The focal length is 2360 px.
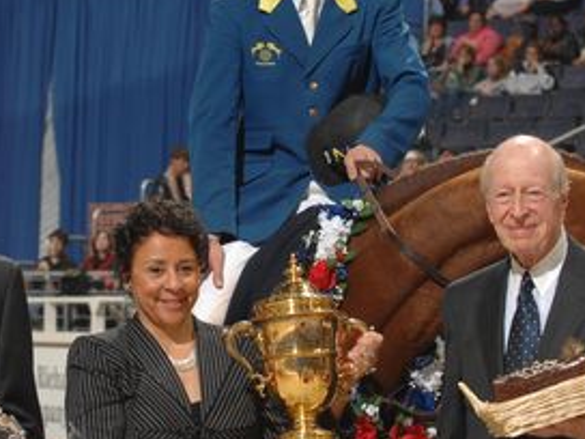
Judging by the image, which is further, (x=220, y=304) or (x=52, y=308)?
(x=52, y=308)

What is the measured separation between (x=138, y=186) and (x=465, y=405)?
66.1 feet

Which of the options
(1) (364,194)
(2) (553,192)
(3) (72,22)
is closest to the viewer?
(2) (553,192)

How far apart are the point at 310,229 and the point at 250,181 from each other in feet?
1.30

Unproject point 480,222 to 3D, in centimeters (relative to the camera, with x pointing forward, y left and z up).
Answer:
(590, -47, -1)

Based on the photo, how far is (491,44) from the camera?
20.8 metres

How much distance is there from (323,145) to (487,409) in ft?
6.79

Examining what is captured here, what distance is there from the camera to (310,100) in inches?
248

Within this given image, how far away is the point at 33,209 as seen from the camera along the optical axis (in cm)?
2512

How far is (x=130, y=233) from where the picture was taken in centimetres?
484

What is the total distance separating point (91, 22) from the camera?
81.8 ft

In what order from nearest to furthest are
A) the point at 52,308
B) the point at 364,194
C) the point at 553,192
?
the point at 553,192 < the point at 364,194 < the point at 52,308

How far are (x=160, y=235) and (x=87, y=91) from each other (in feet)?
67.0

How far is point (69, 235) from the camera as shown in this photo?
2388cm

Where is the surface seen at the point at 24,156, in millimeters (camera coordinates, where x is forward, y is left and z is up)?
(25185, 2862, 679)

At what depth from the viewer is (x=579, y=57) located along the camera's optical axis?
67.3 ft

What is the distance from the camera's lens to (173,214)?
4.80 metres

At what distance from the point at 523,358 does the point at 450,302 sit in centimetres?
23

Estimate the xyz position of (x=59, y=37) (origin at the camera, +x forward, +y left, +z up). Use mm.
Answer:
(25162, 2489, 1939)

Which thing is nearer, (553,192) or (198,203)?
(553,192)

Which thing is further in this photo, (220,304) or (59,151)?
(59,151)

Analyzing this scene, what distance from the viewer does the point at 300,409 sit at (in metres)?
4.83

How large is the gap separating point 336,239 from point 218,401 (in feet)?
4.00
